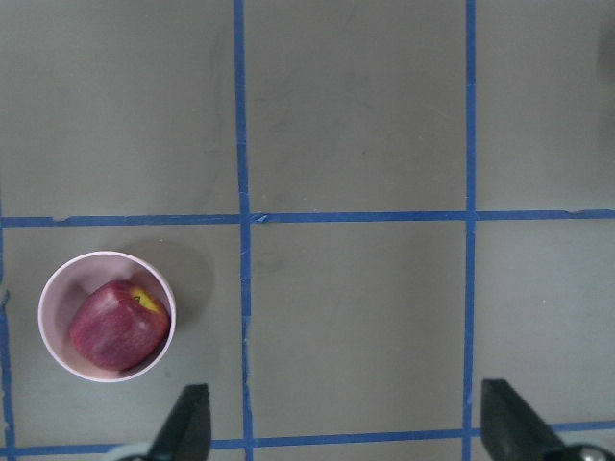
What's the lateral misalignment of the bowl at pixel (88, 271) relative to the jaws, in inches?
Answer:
About 9.0 in to the left, I think.
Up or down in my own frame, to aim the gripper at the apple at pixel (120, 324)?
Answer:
Go down.
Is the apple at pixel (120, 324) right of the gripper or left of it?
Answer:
Easy: left.
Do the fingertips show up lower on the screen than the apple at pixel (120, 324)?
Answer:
Yes.
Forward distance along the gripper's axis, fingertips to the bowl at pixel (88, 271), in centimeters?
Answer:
About 26.9 cm.
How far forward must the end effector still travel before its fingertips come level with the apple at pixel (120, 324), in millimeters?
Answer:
Approx. 208 mm.
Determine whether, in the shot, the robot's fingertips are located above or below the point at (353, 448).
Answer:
The robot's fingertips appear above the point at (353, 448) in the shot.
